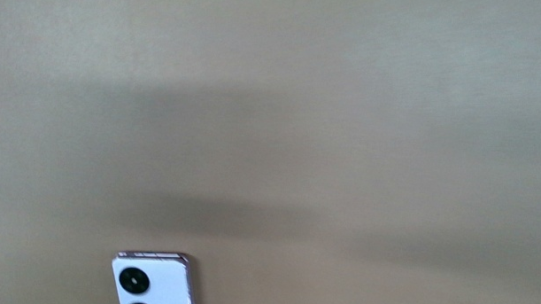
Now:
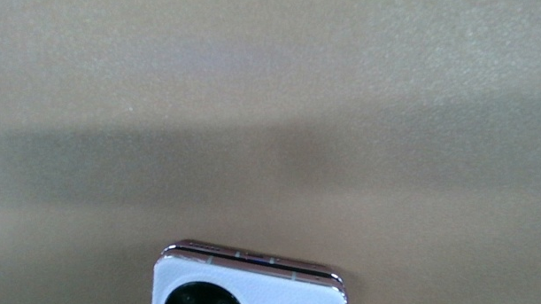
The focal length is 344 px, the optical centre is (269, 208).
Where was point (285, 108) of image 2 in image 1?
[172, 199]
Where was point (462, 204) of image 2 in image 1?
[239, 245]
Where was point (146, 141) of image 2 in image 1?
[117, 202]
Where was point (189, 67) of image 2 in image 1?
[135, 179]
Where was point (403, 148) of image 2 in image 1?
[216, 221]
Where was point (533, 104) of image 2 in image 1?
[263, 213]
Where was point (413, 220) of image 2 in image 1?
[221, 248]
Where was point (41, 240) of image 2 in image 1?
[69, 234]
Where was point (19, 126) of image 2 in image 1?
[65, 188]
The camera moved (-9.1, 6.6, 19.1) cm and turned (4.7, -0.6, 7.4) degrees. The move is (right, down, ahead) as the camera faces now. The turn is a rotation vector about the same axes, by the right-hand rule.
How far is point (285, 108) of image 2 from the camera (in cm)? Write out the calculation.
In image 1: (172, 199)
Lens distortion: small
Corrected for the turn = (172, 199) rotated by (-4.7, 0.6, -7.4) degrees = (177, 239)
Parallax in y = 239 - 108 = 131 px
Pixels from centre = 239 - 208 = 31 px
Depth = (focal length * move down - pixels from centre * move ahead) / parallax = (344 * 6.6 - 31 * 19.1) / 131 = (2270.4 - 592.1) / 131 = 1678.3 / 131 = 12.8 cm
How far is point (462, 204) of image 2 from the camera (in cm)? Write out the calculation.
In image 1: (239, 245)
Lens distortion: small
Corrected for the turn = (239, 245) rotated by (-4.7, 0.6, -7.4) degrees = (249, 277)
Parallax in x = 249 - 462 = -213 px
Pixels from centre = 249 - 269 = -20 px
Depth = (focal length * move right - pixels from centre * move ahead) / parallax = (344 * (-9.1) - (-20) * 19.1) / (-213) = (-3130.4 - (-382)) / (-213) = -2748.4 / (-213) = 12.9 cm
